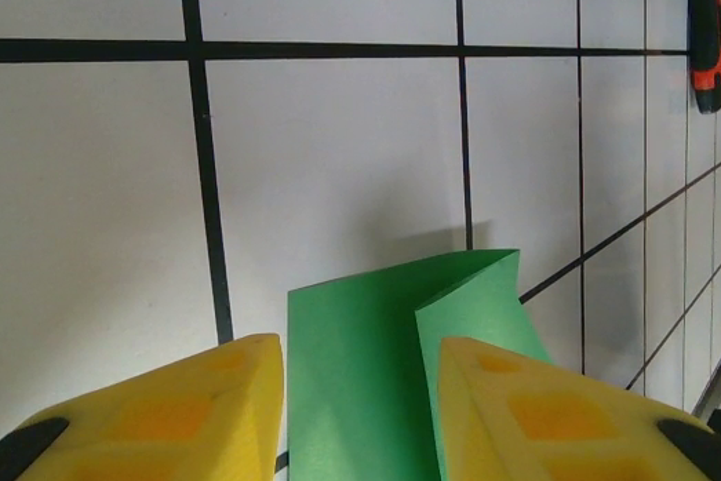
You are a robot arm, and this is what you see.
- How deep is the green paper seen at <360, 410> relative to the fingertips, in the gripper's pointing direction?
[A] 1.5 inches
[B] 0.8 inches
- A
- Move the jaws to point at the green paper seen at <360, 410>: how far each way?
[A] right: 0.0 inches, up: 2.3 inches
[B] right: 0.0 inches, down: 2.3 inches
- B
